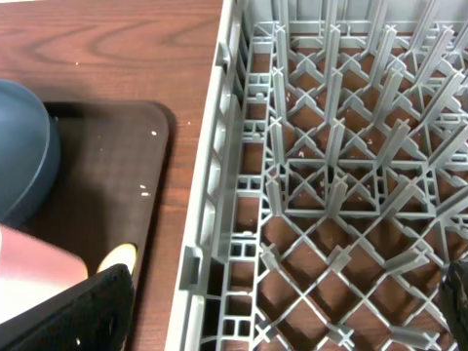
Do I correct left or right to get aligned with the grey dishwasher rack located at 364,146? right
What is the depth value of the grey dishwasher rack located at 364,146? approximately 0.329m
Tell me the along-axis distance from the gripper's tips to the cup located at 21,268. approximately 0.108m
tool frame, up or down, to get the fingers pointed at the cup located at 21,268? down
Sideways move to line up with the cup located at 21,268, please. 0.192m to the left
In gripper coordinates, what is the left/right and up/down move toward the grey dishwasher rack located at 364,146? 0.084m to the right / 0.040m down
